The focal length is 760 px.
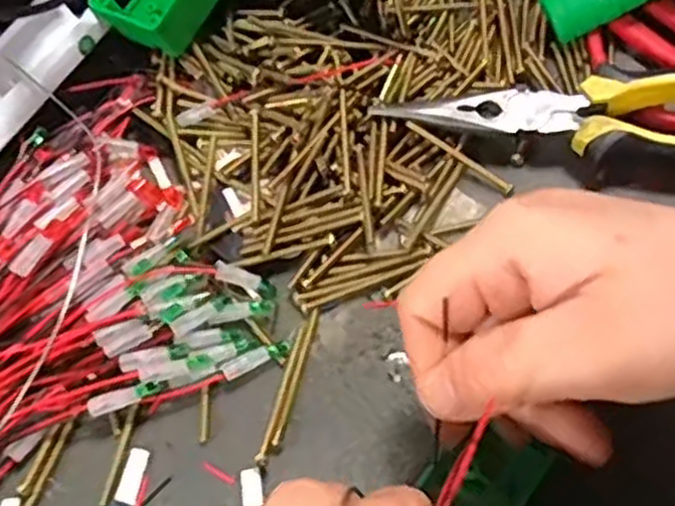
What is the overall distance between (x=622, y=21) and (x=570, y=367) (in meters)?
0.245

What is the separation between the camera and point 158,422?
12.38 inches

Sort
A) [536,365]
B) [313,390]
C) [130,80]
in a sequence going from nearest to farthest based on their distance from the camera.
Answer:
[536,365] → [313,390] → [130,80]

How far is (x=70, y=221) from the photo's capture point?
0.335 meters

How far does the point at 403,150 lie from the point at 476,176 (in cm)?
3.6

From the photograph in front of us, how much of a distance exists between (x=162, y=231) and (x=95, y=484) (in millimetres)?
108

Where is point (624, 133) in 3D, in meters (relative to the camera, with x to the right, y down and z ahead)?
(0.124, -0.052, 0.318)

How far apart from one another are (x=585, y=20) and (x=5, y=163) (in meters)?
0.284

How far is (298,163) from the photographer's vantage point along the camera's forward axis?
0.345 m

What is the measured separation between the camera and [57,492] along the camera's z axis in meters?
0.308

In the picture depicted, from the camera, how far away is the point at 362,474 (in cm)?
29.0

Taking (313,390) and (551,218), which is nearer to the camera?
(551,218)

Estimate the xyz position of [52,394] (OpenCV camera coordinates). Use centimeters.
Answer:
(-11.0, 5.5, 31.5)

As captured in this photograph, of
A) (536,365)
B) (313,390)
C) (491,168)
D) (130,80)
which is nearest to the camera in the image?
(536,365)

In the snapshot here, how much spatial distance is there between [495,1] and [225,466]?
0.855ft

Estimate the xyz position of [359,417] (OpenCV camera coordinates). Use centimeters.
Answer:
(0.9, 6.4, 30.0)

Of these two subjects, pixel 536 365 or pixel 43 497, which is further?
pixel 43 497

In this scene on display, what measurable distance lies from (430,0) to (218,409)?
0.238 meters

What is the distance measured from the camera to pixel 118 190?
342mm

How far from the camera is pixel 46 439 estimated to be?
0.313 m

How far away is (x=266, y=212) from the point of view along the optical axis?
342 millimetres

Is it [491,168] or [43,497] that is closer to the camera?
[43,497]

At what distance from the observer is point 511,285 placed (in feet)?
0.693
